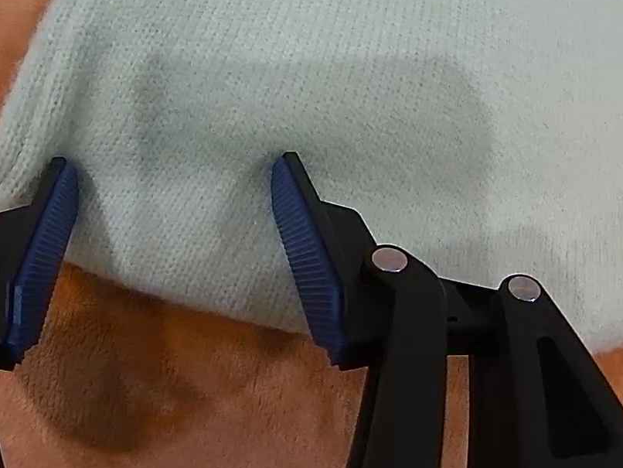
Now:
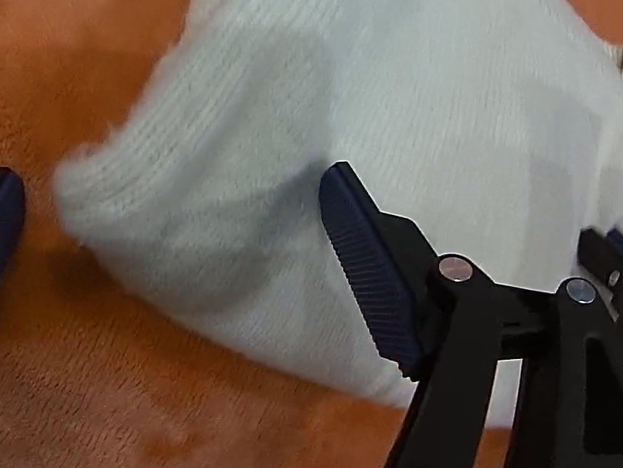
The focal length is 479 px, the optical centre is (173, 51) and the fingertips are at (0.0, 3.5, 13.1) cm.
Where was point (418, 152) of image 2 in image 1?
[344, 63]
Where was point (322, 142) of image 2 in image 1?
[193, 89]
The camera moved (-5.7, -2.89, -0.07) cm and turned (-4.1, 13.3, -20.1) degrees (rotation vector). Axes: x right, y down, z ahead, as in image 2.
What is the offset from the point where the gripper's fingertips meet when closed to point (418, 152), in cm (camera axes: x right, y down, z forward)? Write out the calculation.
Match in image 1: (344, 63)
Lens distortion: too large to triangulate
Depth ≈ 13.7 cm
Right of the camera ≈ 7.9 cm
Down from the camera ≈ 3.3 cm
Offset = (right, down, depth) − fingertips = (7.9, 3.3, 13.7) − (0.0, 3.5, 13.1) = (7.9, -0.2, 0.6) cm
Is that point where the fingertips would close? no
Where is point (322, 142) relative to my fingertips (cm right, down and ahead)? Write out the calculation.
Match in image 1: (193, 89)
Lens distortion: small
Without the rotation = (193, 89) rotated by (4.1, -13.3, 20.1) degrees = (74, 41)
Shift in x = 74 − 322 = -248 px
Pixels from centre = 74 − 173 = -99 px
Depth = (focal length × move right − pixels from centre × move ahead) / shift = (479 × (-5.7) − (-99) × (-0.07)) / (-248) = (-2730.3 − 6.93) / (-248) = -2737.23 / (-248) = 11.0 cm
Right of the camera ≈ 3.6 cm
Down from the camera ≈ 2.2 cm
Offset = (right, down, depth) − fingertips = (3.6, 2.2, 11.0) − (0.0, 3.5, 13.1) = (3.6, -1.3, -2.1) cm
Is that point where the fingertips would close? no
